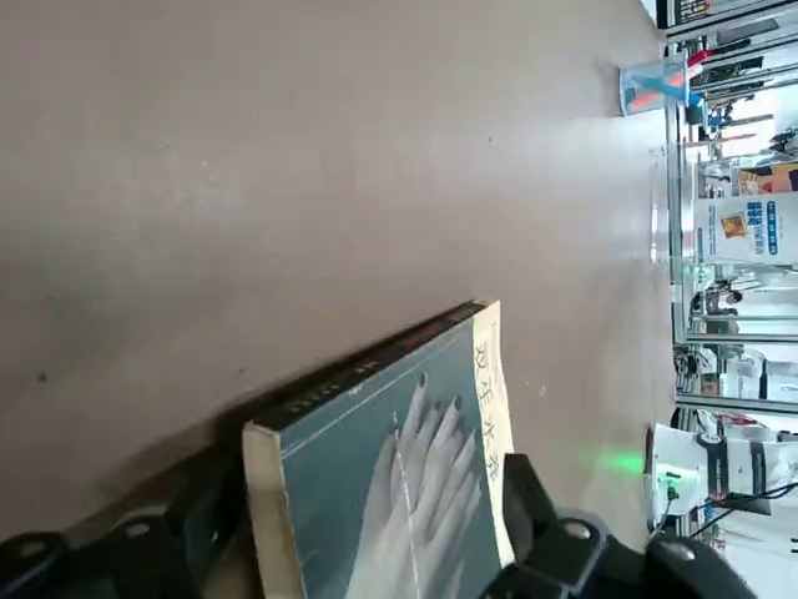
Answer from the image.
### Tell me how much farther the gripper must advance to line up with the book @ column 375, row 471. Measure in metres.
0.017 m

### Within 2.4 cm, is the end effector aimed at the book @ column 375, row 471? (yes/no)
Yes

